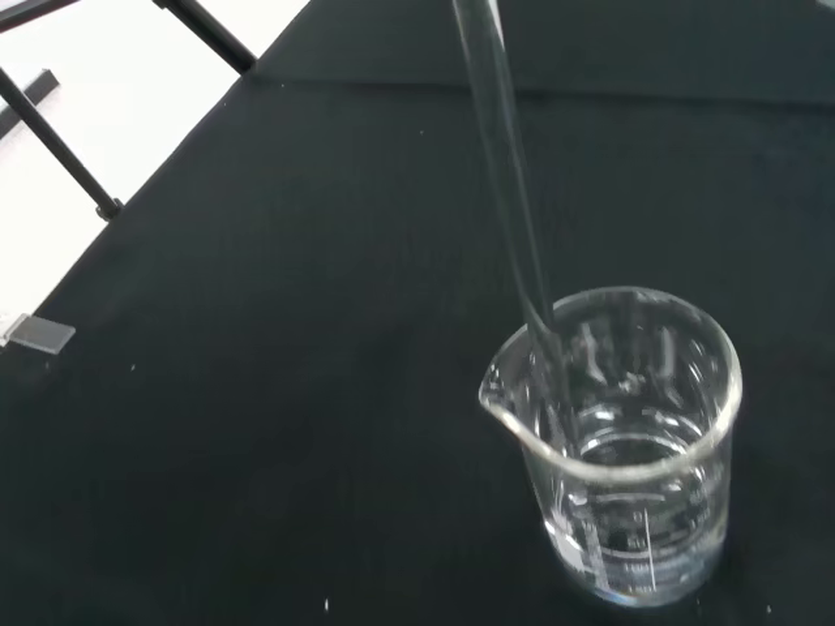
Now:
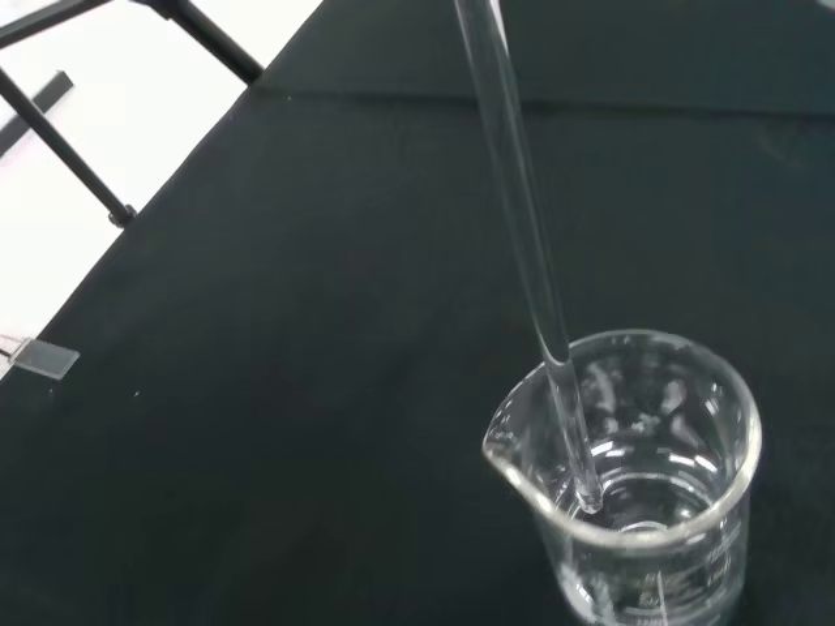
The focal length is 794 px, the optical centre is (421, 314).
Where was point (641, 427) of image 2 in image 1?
[627, 386]
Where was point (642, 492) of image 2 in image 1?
[628, 452]
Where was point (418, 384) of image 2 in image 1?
[411, 356]
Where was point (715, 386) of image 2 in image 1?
[697, 343]
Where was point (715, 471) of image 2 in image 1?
[698, 429]
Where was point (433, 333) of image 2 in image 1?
[426, 308]
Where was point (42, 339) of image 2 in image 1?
[38, 316]
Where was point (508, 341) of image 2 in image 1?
[498, 315]
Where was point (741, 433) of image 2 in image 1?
[723, 381]
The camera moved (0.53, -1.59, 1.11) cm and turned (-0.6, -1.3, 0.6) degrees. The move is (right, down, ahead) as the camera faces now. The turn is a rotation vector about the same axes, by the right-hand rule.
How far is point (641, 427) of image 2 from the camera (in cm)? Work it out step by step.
In image 1: (627, 386)
Lens distortion: small
Corrected for the turn = (627, 386) rotated by (0.6, 1.3, -0.6) degrees = (647, 376)
Parallax in y = 376 − 427 = -51 px
Pixels from centre = 376 − 314 = 62 px
Depth = (focal length × move down − pixels from centre × move ahead) ÷ parallax = (794 × (-1.59) − 62 × 1.11) ÷ (-51) = (-1262.46 − 68.82) ÷ (-51) = -1331.28 ÷ (-51) = 26.1 cm
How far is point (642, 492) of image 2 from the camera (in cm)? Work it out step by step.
In image 1: (628, 452)
Lens distortion: small
Corrected for the turn = (628, 452) rotated by (0.6, 1.3, -0.6) degrees = (648, 442)
Parallax in y = 442 − 492 = -50 px
Pixels from centre = 442 − 314 = 128 px
Depth = (focal length × move down − pixels from centre × move ahead) ÷ parallax = (794 × (-1.59) − 128 × 1.11) ÷ (-50) = (-1262.46 − 142.08) ÷ (-50) = -1404.54 ÷ (-50) = 28.1 cm
